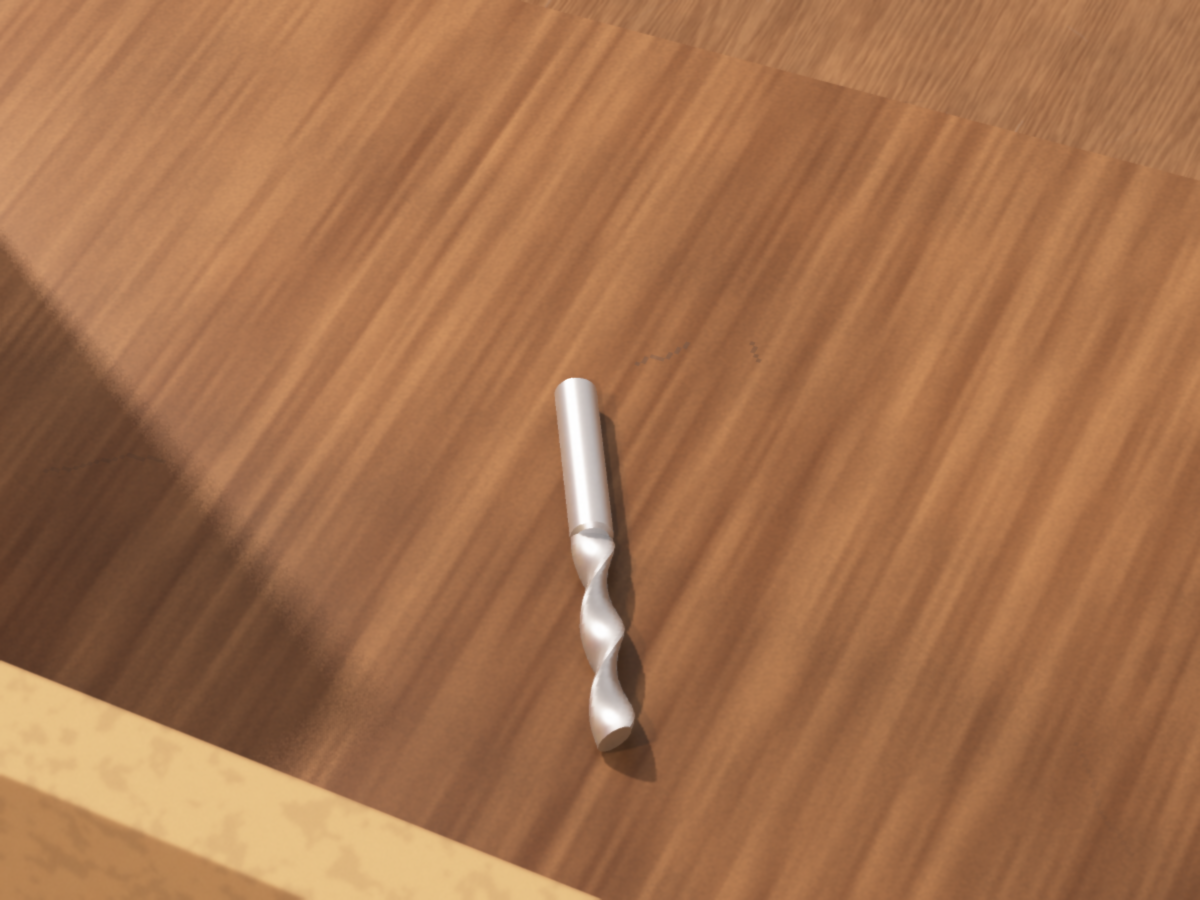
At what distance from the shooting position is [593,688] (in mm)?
519

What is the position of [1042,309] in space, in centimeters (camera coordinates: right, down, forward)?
(6.8, -2.2, 57.7)

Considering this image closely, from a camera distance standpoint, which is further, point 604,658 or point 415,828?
point 604,658

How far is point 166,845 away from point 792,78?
15.63 inches

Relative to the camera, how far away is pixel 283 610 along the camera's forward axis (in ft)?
1.765

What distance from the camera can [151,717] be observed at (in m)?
0.525

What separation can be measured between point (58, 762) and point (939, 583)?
1.027 ft

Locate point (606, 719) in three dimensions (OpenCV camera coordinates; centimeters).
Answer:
(0.1, 3.7, 51.7)

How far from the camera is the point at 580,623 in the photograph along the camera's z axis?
53.0cm

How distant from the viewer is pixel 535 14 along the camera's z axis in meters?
0.629

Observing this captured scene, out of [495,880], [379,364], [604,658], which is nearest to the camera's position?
[495,880]

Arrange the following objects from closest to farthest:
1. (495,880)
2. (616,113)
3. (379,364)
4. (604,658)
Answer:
(495,880) → (604,658) → (379,364) → (616,113)

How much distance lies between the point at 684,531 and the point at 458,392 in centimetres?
4.5

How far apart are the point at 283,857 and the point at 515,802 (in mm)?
283

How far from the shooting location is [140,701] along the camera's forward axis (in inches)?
20.75

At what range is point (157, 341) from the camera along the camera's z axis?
0.577m

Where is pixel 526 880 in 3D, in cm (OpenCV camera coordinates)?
(-0.4, 2.6, 22.9)

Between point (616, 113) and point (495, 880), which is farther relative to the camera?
point (616, 113)

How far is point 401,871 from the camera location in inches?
9.05

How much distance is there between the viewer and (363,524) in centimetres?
54.9

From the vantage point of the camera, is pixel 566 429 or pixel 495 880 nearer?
pixel 495 880

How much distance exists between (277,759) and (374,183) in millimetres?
118
